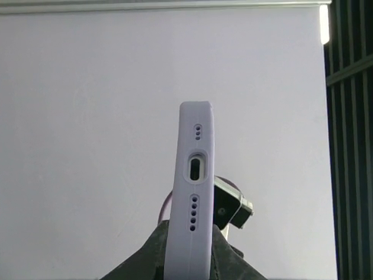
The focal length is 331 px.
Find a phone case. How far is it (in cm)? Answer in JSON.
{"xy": [194, 190], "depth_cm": 10.1}
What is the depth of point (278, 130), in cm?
91.1
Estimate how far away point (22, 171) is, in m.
0.835
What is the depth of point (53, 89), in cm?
83.2
